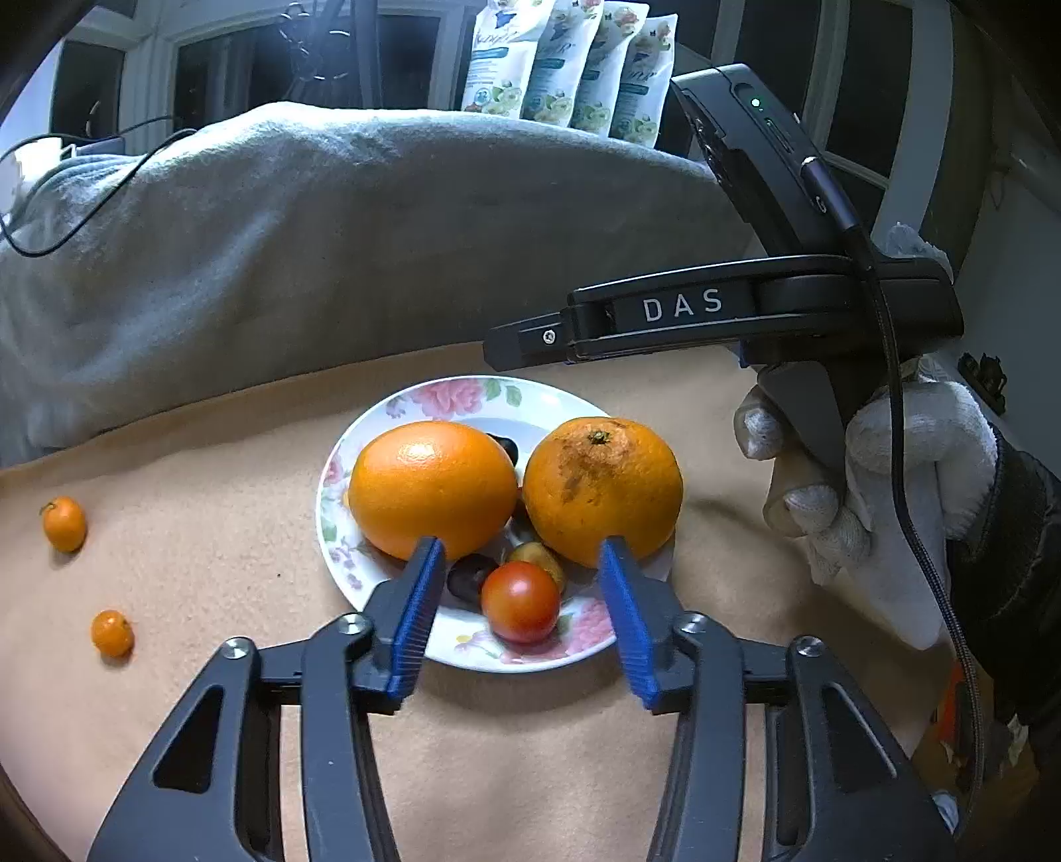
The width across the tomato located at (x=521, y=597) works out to 3.0 cm.
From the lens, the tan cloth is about 12.7 cm away.
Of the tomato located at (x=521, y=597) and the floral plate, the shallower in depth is the tomato.
